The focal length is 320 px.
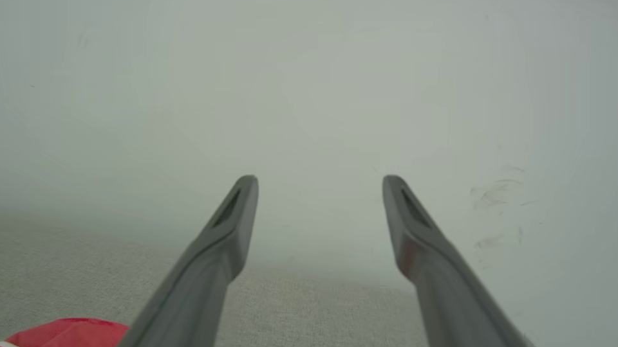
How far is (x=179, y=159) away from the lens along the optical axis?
556mm

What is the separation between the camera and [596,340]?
23.95 inches

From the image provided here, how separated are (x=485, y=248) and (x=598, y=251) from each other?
0.21 metres

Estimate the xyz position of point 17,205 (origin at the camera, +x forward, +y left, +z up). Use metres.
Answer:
(0.615, 0.581, -0.064)

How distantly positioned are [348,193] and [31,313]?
432mm

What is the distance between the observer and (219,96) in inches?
20.34

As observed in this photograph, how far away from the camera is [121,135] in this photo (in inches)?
21.74

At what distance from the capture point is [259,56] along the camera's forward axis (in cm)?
49.2

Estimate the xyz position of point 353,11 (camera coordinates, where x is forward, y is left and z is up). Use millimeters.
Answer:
(461, -67, 243)

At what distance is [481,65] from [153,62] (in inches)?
20.56

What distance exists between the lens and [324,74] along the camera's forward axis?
493 mm

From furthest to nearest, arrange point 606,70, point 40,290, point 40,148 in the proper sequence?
point 40,148, point 606,70, point 40,290

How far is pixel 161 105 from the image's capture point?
0.53 m

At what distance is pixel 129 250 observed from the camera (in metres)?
0.41

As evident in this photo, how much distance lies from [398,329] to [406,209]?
320 mm

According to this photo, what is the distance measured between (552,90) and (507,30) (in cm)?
12.1

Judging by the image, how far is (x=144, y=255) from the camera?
0.41m

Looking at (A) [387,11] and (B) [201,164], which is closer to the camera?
(A) [387,11]

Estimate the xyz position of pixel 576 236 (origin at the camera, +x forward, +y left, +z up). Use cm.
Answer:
(54.2, -48.4, -11.5)

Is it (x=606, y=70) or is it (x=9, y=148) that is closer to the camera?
(x=606, y=70)

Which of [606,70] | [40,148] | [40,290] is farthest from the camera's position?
[40,148]

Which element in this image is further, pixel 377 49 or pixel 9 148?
pixel 9 148

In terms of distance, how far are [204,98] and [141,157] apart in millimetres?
163
